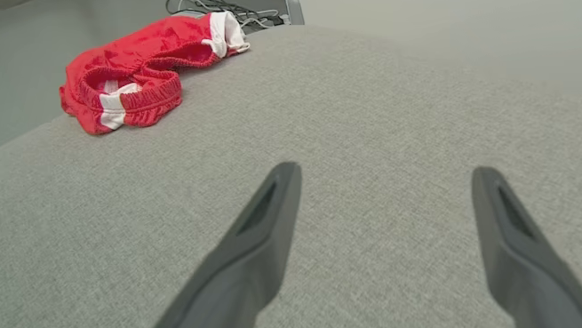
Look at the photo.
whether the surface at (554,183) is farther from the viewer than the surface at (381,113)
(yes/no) No.
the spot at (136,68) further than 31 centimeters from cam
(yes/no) Yes.
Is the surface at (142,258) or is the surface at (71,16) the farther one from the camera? Checking the surface at (142,258) against the surface at (71,16), the farther from the camera turns out to be the surface at (71,16).
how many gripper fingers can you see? Two.
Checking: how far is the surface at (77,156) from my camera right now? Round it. The surface at (77,156) lies at roughly 41 centimeters from the camera.
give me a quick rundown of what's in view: A crumpled red and white fabric item lies on a grey textured surface toward the upper left. Some dark and light cables are bunched up behind it at the top edge, next to a plain pale background. Two grey gripper fingers reach in from the bottom, with nothing between them.
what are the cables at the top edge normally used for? Cables like those normally carry power or data between devices.
